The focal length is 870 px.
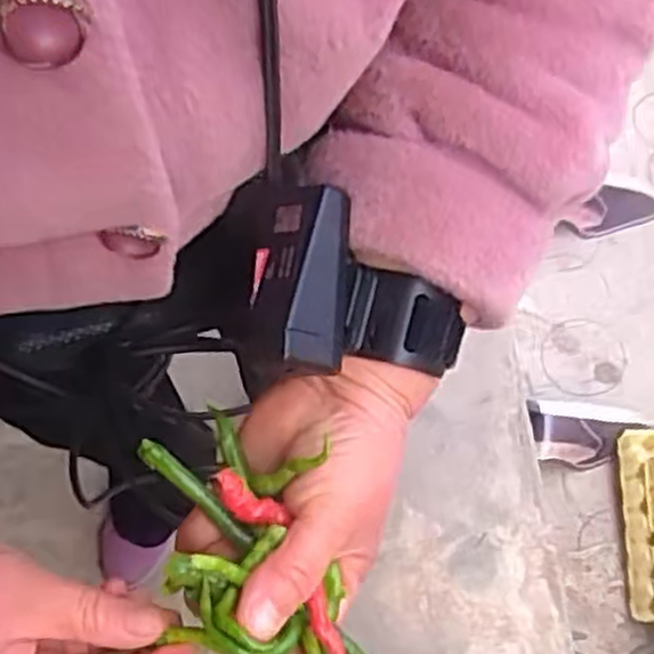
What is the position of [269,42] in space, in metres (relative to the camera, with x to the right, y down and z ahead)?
(-0.016, -0.081, 0.271)

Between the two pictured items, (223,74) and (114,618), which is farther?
(114,618)

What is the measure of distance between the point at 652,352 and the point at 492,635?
578 millimetres

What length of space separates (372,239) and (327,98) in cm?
5.2

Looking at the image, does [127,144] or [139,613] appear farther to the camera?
[139,613]

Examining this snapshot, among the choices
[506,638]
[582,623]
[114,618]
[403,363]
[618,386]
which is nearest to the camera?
[114,618]

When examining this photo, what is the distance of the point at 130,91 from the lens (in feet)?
0.821

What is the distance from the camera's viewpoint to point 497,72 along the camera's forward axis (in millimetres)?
329

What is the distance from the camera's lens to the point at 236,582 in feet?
1.014

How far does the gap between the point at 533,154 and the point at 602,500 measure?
111.5 cm

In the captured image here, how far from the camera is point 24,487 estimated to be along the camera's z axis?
3.752 ft

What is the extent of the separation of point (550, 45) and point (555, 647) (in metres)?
0.991

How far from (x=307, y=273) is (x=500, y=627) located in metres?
0.949

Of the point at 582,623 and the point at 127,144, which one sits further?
the point at 582,623

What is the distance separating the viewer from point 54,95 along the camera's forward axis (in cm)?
24.1

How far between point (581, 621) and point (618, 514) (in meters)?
0.177

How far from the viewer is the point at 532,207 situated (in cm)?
34.2

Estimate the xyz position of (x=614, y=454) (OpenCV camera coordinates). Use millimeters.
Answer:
(452, 201, 1351)

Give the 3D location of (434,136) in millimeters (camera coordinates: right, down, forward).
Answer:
(40, -69, 339)

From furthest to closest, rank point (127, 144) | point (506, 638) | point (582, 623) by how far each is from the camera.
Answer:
point (582, 623) > point (506, 638) > point (127, 144)

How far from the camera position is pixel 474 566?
3.855 feet

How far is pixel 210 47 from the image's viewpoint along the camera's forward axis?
269 millimetres

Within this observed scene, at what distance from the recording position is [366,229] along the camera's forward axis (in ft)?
1.106
